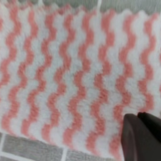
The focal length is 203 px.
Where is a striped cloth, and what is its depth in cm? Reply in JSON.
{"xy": [53, 74], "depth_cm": 16.0}
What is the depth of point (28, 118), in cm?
15.2
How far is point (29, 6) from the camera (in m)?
0.172
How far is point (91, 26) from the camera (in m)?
0.162
